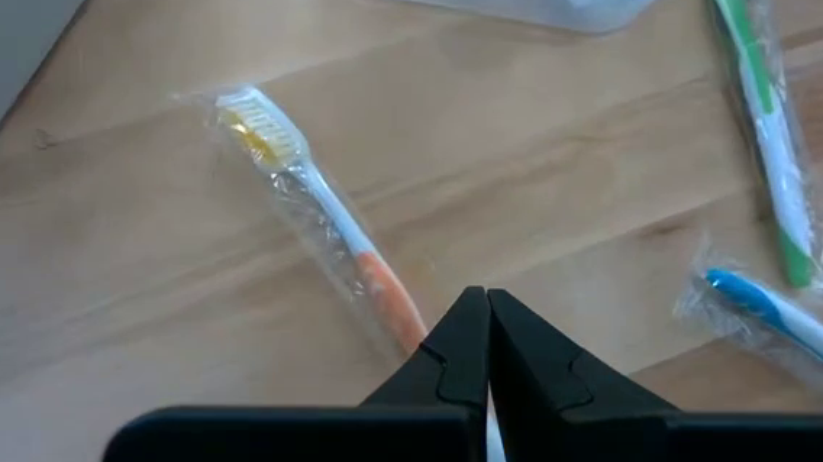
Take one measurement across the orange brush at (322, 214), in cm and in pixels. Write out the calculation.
Actual size ≈ 1.8 cm
Opposite edges: (297, 234), (341, 201)
Size in the image = √((341 − 297)² + (234 − 201)²) = 55 px
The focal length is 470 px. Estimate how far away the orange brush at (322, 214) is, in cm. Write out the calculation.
Depth = focal length × actual size ÷ size in the image = 470 × 1.8 ÷ 55 = 15.4 cm
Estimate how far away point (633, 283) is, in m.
0.158
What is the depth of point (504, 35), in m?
0.167
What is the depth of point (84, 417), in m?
0.137
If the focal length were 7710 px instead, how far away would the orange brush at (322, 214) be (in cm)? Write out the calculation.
Depth = focal length × actual size ÷ size in the image = 7710 × 1.8 ÷ 55 = 252.3 cm
